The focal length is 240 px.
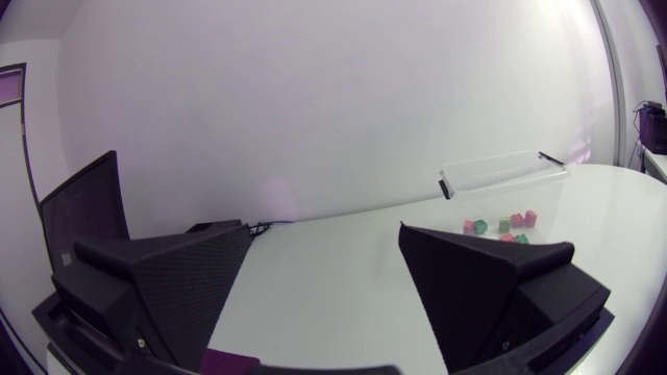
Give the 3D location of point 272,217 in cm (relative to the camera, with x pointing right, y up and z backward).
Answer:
(-19.2, -17.8, -86.2)

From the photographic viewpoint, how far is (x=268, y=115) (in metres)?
0.754

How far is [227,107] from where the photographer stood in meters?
0.761

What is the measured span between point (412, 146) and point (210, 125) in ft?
2.340

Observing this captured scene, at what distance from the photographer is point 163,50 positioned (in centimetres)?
72.0

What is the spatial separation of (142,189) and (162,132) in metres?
0.353

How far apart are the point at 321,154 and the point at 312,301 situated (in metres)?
0.467

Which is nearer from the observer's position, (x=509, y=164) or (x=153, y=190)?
(x=509, y=164)

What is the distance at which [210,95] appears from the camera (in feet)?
2.477

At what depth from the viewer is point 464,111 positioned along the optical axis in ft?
2.197

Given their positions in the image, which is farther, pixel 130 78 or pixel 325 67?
pixel 130 78

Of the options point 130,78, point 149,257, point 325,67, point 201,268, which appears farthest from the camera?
point 130,78

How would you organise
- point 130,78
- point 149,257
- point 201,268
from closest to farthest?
point 149,257 < point 201,268 < point 130,78

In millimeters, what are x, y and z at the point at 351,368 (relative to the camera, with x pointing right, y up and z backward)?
(42, -299, -261)

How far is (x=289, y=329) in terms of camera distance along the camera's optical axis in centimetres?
36.6

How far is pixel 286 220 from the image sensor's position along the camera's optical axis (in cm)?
85.7

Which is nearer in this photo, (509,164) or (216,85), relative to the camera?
(509,164)

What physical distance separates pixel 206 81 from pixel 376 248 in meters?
0.784

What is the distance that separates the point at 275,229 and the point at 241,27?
0.733m

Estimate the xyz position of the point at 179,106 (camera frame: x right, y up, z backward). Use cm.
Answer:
(-56.4, 24.7, -78.0)

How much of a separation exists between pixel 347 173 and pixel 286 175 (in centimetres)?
21.1

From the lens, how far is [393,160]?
0.748 metres

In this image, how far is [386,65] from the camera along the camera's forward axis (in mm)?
664
